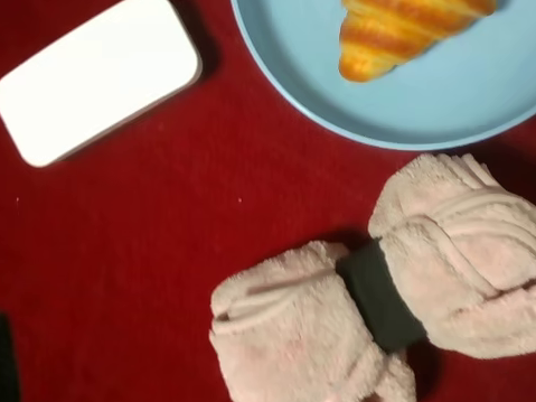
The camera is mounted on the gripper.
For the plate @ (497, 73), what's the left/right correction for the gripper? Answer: It's 12.2 centimeters to the right.
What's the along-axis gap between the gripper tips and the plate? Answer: Looks like 27.5 centimeters.
